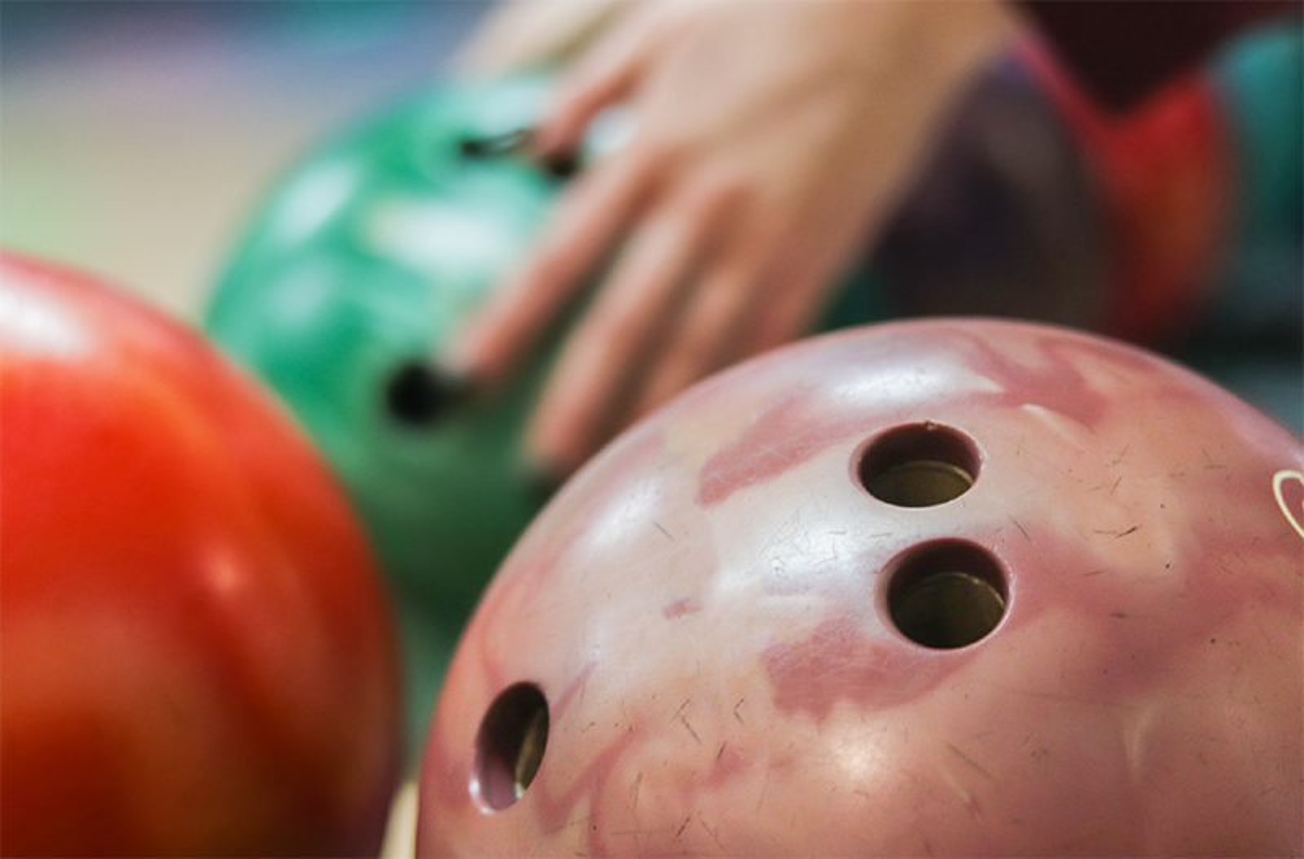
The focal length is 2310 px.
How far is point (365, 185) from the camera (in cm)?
74.4
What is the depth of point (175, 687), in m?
0.546
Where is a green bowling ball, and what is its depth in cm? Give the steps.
Pixel: (387, 323)
Opposite edges: (406, 103), (416, 748)
Span in the image = √((416 − 406)² + (748 − 103)²) = 645 px
Physical span ≈ 20.5 cm
Depth = focal length × physical span / span in the image = 2310 × 20.5 / 645 = 73.4 cm
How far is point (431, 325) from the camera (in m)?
0.711
